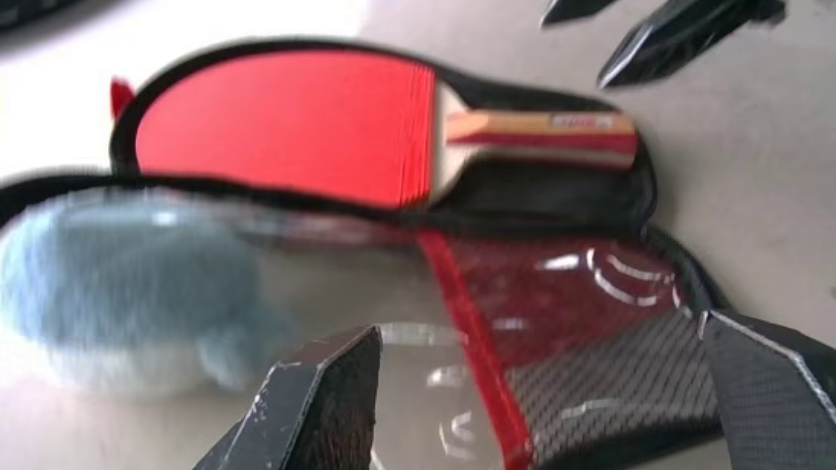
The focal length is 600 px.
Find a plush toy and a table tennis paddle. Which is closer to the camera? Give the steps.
Plush toy: pixel (130, 295), depth ≈ 17.6 cm
Table tennis paddle: pixel (344, 124), depth ≈ 29.6 cm
Compare the depths: 17.6 < 29.6
Answer: plush toy
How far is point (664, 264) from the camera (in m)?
0.262
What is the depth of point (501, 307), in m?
0.241
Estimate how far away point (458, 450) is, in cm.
20.2
